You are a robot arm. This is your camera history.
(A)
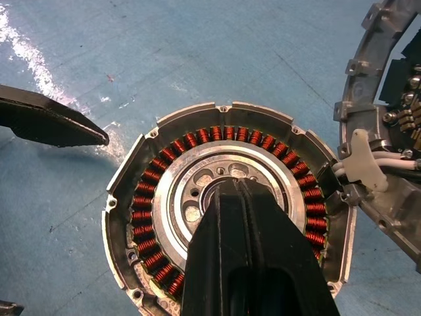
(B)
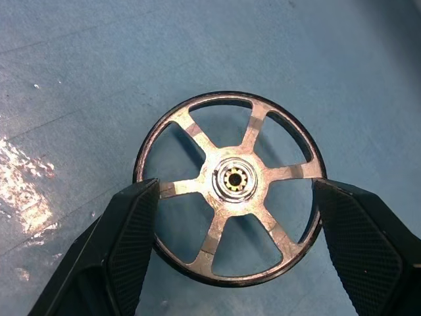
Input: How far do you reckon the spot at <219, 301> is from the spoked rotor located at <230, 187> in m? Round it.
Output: 0.06
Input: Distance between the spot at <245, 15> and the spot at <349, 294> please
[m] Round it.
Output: 0.19
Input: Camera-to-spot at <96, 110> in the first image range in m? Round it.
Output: 0.18
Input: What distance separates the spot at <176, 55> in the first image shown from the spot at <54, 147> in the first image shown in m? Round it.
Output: 0.11
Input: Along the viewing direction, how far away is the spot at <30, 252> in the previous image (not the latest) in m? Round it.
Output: 0.13
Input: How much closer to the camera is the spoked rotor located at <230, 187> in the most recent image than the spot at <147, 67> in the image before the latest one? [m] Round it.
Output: 0.09
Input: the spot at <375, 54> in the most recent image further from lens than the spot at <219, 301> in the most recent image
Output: yes
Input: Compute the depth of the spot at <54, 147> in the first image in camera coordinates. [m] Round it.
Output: 0.17
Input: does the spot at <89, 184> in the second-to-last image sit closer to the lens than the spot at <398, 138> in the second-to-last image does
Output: no
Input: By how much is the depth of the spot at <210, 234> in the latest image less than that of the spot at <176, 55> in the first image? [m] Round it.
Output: 0.10
